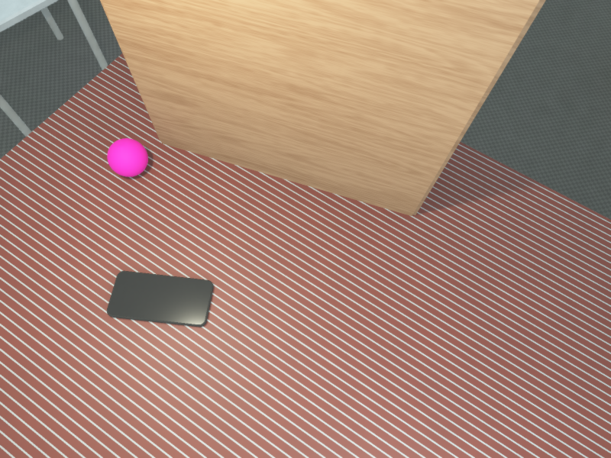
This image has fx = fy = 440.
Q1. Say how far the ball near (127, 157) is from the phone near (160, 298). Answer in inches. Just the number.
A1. 8.7

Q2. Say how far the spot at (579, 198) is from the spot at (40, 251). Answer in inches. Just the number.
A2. 70.6

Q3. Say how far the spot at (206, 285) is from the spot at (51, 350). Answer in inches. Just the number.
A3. 8.8

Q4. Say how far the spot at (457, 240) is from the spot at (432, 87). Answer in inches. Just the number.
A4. 12.0

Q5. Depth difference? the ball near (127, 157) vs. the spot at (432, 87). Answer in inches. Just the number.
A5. 8.0

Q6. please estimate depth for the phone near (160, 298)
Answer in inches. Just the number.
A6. 24.8

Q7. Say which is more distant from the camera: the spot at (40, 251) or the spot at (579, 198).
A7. spot at (579, 198)

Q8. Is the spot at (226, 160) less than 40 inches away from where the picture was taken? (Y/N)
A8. Y

